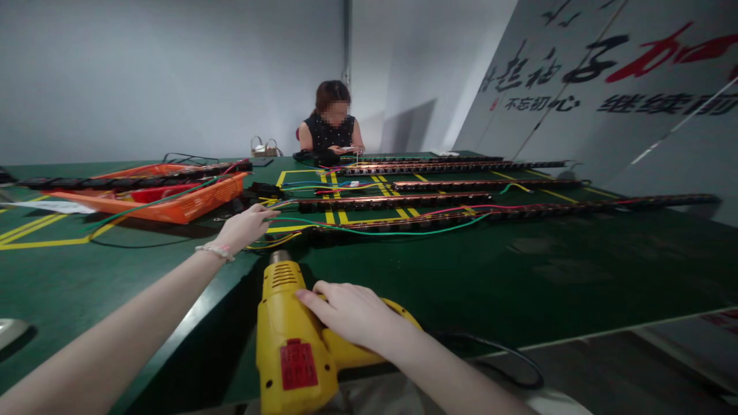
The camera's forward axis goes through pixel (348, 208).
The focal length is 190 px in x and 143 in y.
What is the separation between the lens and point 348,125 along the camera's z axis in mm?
1187

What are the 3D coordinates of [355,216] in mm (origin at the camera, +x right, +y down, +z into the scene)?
(19, 31, 529)

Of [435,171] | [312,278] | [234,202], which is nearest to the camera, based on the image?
[312,278]

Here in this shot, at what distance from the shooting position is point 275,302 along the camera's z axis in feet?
0.751

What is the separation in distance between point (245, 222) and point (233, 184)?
1.127ft

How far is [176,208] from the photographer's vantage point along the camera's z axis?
0.443 meters

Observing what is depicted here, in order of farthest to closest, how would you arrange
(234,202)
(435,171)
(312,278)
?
1. (435,171)
2. (234,202)
3. (312,278)

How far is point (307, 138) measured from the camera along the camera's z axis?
1189mm

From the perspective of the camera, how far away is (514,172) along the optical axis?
2.894ft

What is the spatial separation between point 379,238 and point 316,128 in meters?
1.132

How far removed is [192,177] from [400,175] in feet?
2.516

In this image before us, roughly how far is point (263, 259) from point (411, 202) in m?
0.441

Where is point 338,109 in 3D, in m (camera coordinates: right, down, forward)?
(-0.060, -0.710, 1.000)

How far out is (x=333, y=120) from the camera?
3.390ft

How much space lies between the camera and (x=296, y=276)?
27.5cm

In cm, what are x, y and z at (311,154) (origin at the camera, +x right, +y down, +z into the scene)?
(-18.3, -34.3, 90.0)

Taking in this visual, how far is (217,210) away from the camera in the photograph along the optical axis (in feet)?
1.732

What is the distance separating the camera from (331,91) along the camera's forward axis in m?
0.921

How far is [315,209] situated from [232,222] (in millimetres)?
242

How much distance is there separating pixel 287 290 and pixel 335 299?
6.7 cm

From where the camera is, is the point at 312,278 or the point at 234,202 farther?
the point at 234,202
